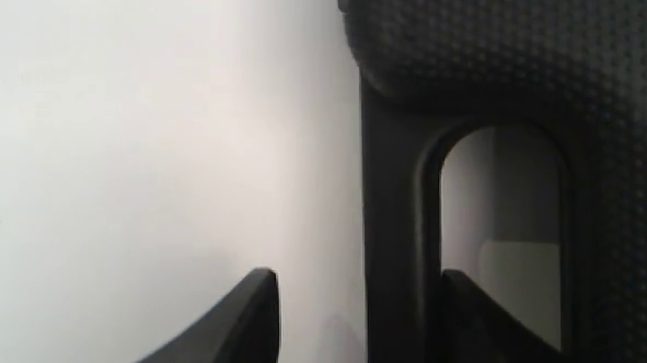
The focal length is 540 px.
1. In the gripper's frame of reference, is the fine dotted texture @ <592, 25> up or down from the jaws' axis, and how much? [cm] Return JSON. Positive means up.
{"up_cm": 6.7}
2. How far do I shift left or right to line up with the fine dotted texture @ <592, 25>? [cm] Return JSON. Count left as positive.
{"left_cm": -3.8}
